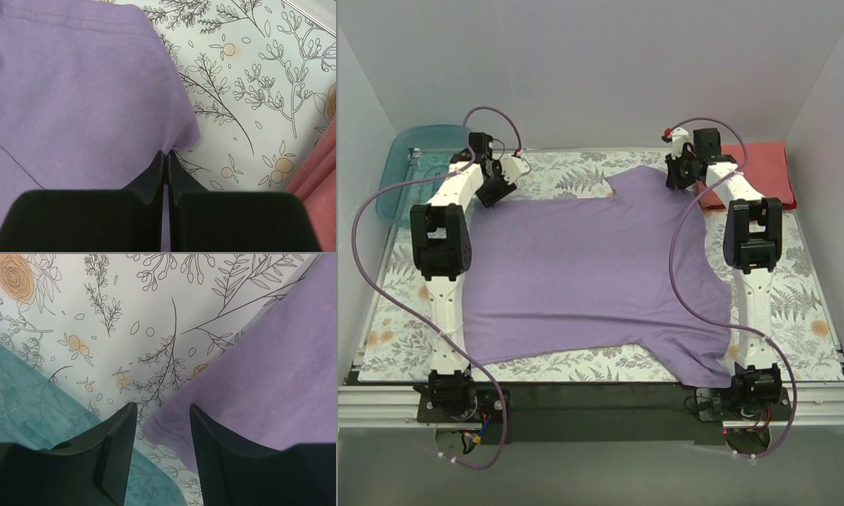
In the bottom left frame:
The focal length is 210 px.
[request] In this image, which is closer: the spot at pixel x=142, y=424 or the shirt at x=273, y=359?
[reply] It looks like the shirt at x=273, y=359 is nearer.
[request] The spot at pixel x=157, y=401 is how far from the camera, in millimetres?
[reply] Close to 163mm.
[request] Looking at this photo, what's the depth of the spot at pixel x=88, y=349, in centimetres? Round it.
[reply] It's 16cm away.
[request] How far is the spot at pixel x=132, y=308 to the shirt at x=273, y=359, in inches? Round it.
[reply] The distance is about 4in.
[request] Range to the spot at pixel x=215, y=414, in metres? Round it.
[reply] Approximately 0.14m.
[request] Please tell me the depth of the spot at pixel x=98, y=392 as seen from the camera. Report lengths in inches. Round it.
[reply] Its depth is about 7in.
